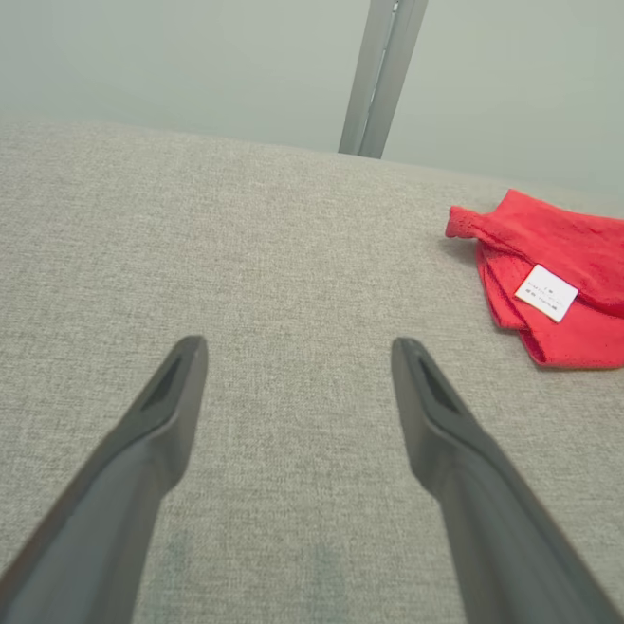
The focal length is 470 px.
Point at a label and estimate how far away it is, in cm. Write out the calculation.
Position in the image: (546, 293)
Endpoints: (525, 279), (569, 307)
Size in pixels = √((569 − 525)² + (307 − 279)²) = 52 px
Physical size ≈ 2.7 cm
Distance from the camera = focal length × physical size / size in pixels = 470 × 2.7 / 52 = 24.4 cm
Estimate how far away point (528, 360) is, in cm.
22.6
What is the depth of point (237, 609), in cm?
13.9
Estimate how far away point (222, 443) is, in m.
0.173
